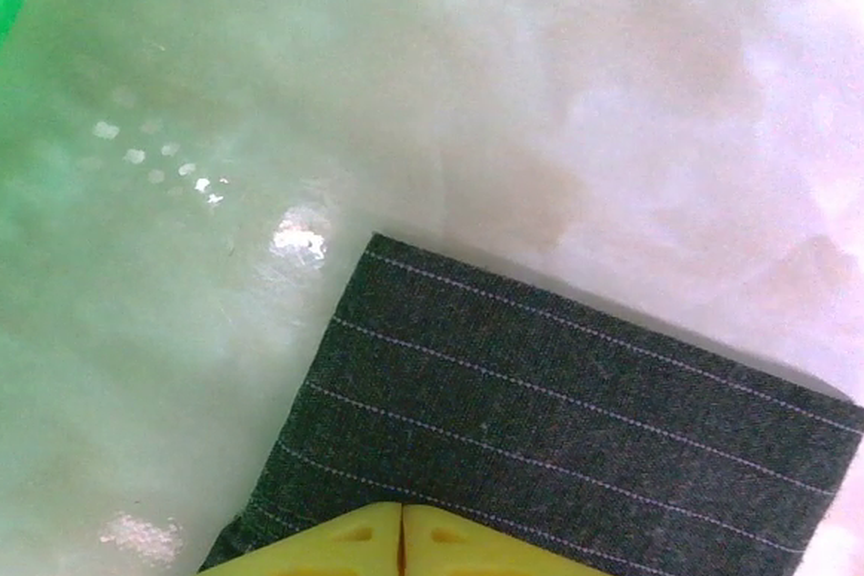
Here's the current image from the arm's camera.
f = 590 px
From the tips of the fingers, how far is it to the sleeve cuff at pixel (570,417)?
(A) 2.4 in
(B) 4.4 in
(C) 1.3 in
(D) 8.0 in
C
